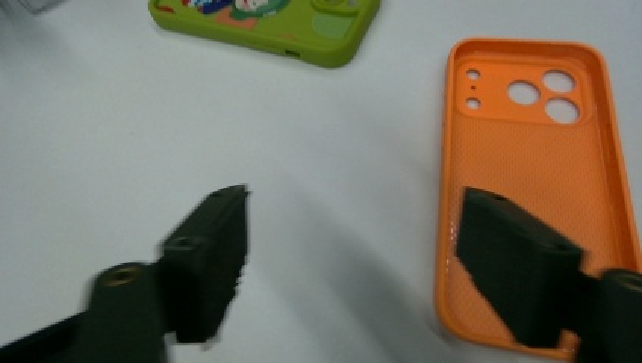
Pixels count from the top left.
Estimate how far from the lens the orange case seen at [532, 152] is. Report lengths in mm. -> 159 millimeters
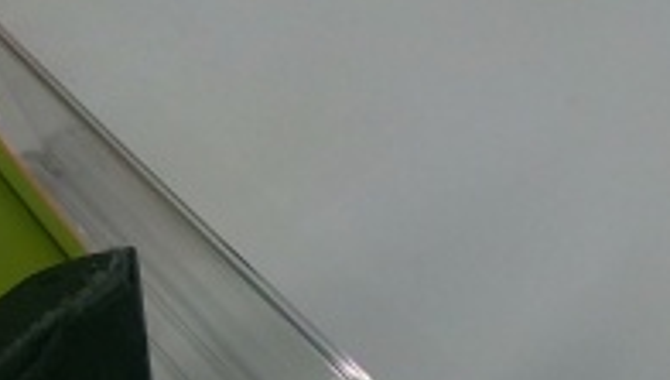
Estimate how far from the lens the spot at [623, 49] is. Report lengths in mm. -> 296 millimeters
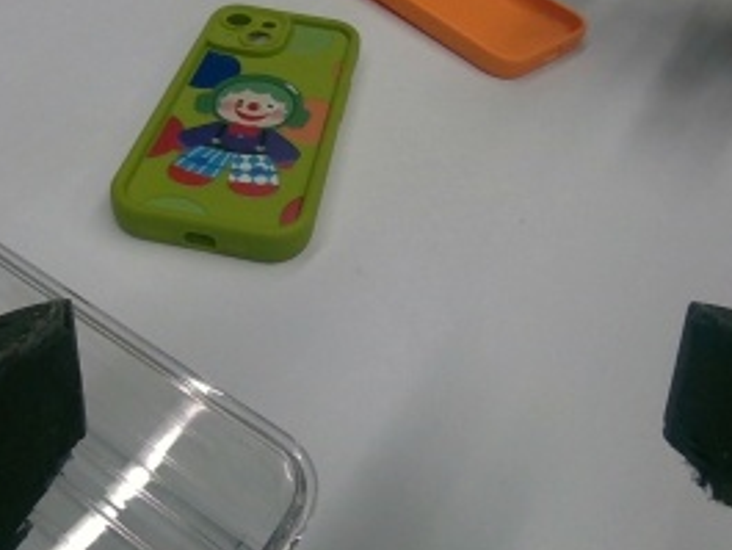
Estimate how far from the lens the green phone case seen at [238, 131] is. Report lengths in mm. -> 240 millimeters
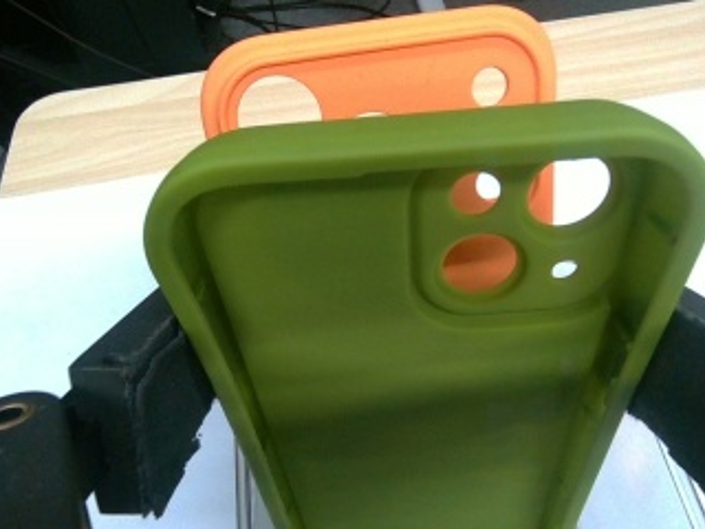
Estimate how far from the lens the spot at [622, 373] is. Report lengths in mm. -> 78 millimeters
